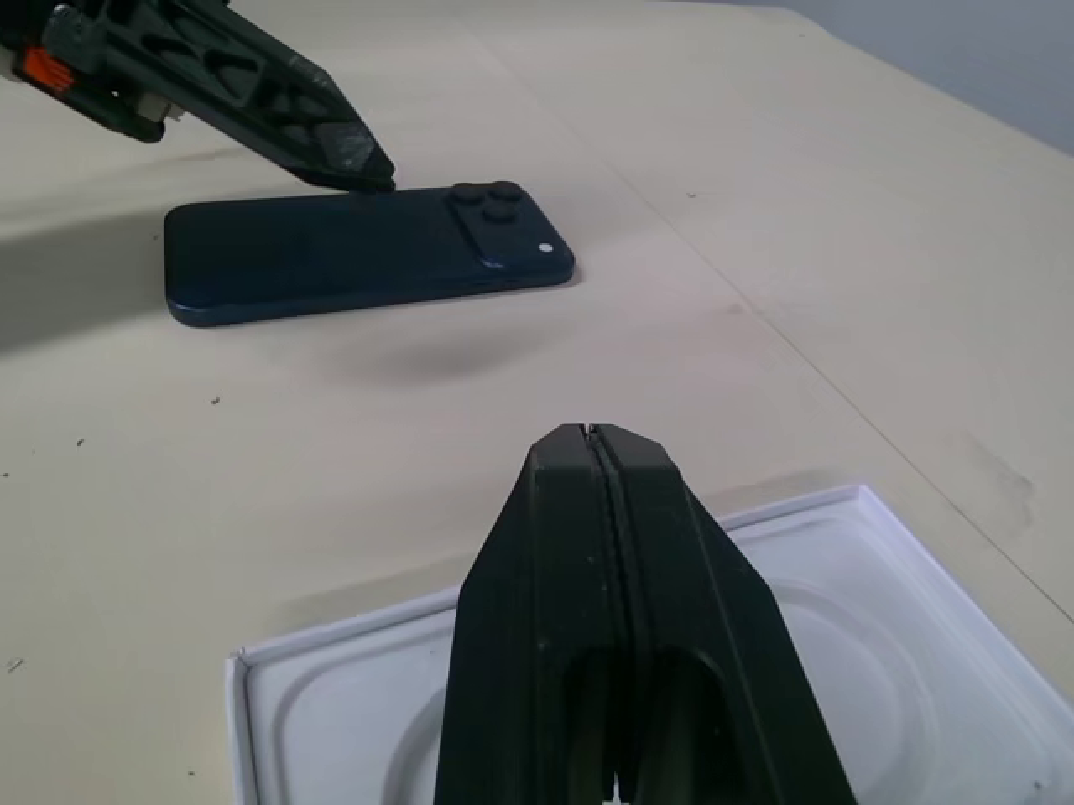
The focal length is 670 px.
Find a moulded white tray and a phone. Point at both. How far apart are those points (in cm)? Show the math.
Moulded white tray: at (942, 716), depth ≈ 17.2 cm
Phone: at (218, 247), depth ≈ 25.7 cm
Difference across the image ≈ 27.1 cm
Depth difference = 25.7 − 17.2 = 8.5 cm
Distance = √(difference across the image² + depth difference²) = √(27.1² + 8.5²) = 28.4 cm
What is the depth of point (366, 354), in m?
0.252
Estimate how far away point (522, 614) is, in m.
0.060
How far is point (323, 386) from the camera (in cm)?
23.6
